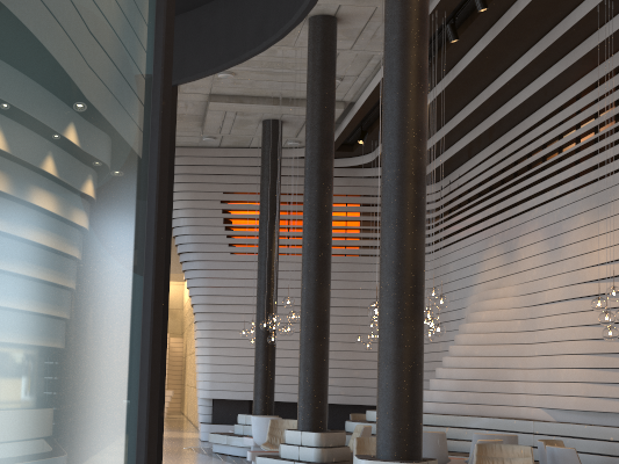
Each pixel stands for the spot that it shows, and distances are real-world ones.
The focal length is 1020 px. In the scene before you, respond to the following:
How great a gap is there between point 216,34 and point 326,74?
9464mm

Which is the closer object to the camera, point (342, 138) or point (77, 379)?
point (77, 379)

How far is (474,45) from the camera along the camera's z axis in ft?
46.9

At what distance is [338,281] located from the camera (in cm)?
2114

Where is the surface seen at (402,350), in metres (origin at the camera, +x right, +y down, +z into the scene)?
(0.74, 0.96, 8.36)

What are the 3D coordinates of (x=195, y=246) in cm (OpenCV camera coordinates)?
(-239, 31, 2141)

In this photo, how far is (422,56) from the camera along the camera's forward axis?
8.77 meters

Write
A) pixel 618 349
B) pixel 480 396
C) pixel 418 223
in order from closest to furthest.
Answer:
pixel 418 223 < pixel 618 349 < pixel 480 396

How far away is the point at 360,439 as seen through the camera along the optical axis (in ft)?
35.1

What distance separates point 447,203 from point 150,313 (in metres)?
18.8

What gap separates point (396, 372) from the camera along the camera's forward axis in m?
8.34

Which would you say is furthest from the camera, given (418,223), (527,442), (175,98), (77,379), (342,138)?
(342,138)

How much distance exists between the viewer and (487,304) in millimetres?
16339

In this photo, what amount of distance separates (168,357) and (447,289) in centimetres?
1876

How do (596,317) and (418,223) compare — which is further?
(596,317)

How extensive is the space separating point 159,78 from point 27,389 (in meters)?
0.59

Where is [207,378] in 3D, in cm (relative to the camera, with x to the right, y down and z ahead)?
(-214, 308, 2130)

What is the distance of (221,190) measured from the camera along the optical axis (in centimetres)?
2142

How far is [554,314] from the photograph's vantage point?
563 inches

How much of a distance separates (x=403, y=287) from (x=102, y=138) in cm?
687

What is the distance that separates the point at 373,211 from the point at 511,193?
5498 millimetres

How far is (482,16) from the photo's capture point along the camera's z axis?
13232 millimetres

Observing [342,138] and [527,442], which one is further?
[342,138]
